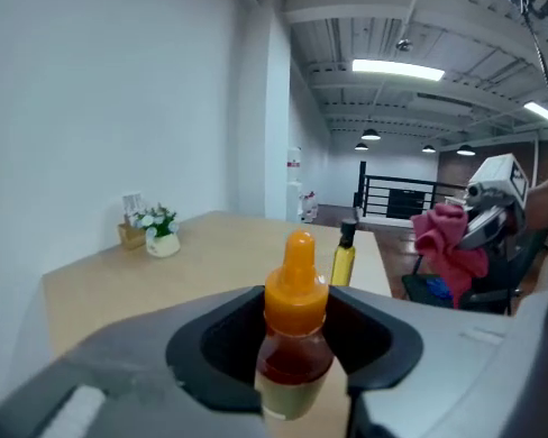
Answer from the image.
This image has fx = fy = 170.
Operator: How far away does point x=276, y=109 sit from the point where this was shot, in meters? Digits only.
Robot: 1.27
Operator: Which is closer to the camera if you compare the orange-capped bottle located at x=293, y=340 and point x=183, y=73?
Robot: orange-capped bottle located at x=293, y=340
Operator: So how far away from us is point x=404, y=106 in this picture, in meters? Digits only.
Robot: 3.08
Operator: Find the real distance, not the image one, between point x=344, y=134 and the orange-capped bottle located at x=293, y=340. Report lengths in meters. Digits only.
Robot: 5.45
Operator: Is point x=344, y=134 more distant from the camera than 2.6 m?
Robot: yes
